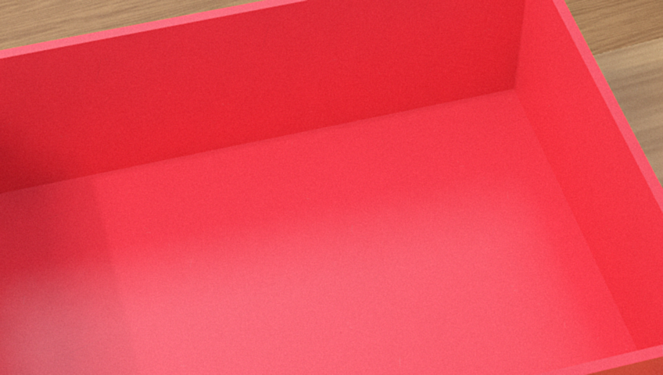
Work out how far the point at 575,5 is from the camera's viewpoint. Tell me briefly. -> Estimated at 194.5 centimetres.
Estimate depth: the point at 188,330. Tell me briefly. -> Depth: 64.9 centimetres.
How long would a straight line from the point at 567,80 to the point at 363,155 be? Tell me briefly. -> Best guess: 9.8 centimetres.
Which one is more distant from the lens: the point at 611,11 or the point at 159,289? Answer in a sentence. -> It's the point at 611,11.
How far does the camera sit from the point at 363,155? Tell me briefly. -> Close to 70.8 centimetres.
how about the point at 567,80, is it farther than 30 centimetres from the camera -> Yes.
